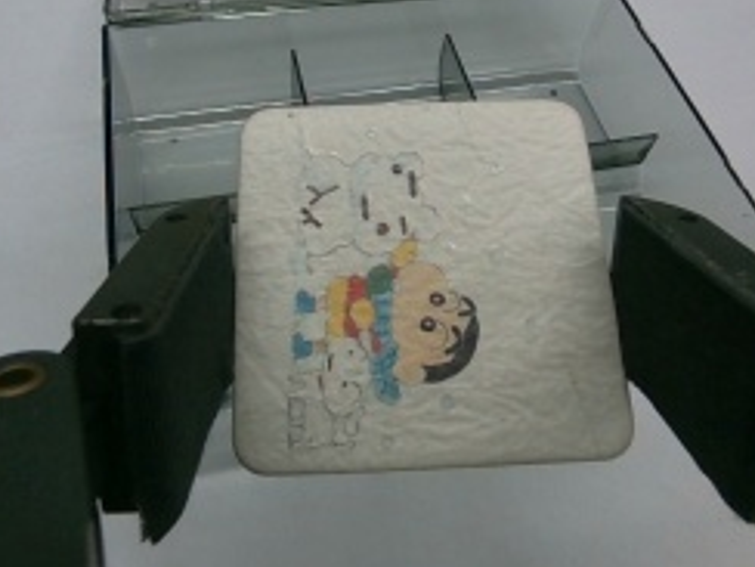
Do you know how wide the square white coaster is?
Answer: 5.2 centimeters
What's the distance to the square white coaster from the camera position?
Answer: 9.1 centimeters
